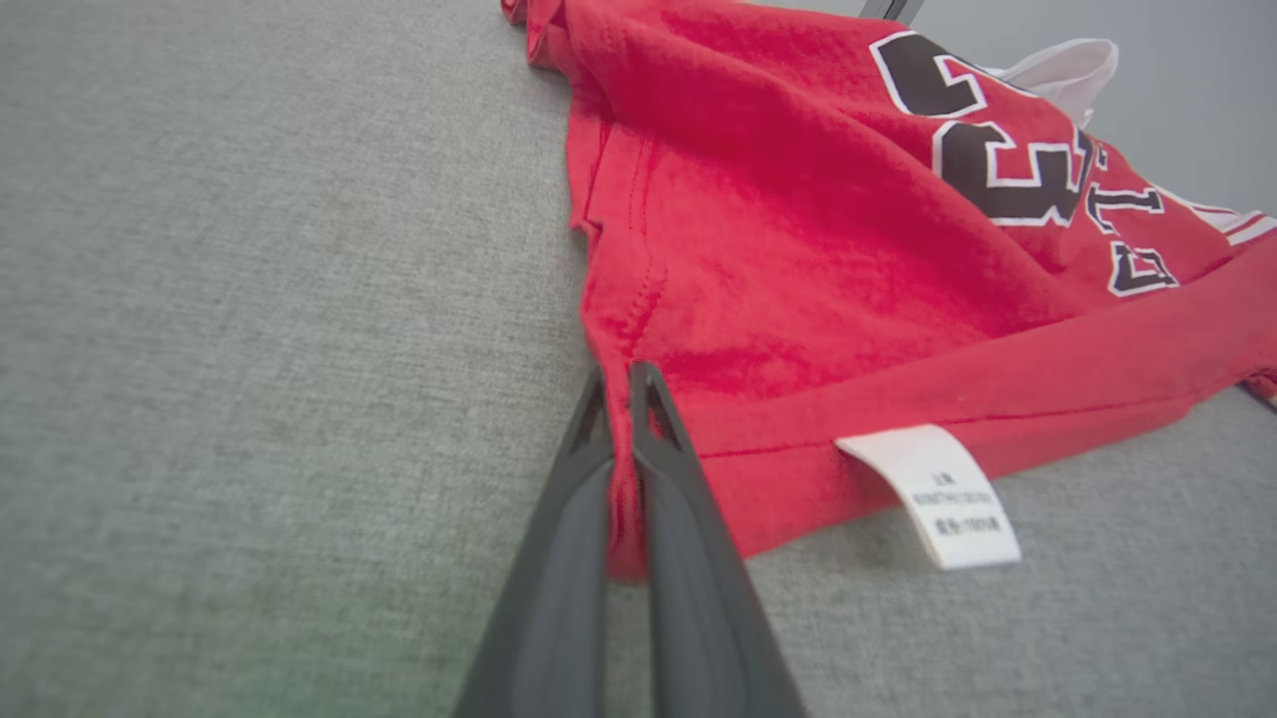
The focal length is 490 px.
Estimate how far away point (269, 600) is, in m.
0.077
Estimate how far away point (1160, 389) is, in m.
0.147
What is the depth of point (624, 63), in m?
0.164
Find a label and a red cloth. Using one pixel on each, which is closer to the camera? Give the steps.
Label: at (924, 462), depth ~ 10.1 cm
Red cloth: at (849, 295), depth ~ 15.3 cm
Comparison: 10.1 < 15.3
Closer: label
